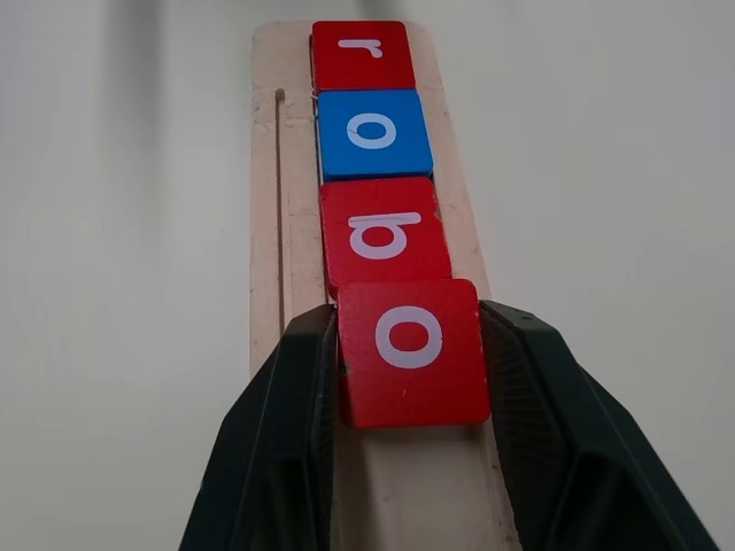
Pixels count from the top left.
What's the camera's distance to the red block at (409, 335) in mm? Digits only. 89
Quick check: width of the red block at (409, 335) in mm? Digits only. 27
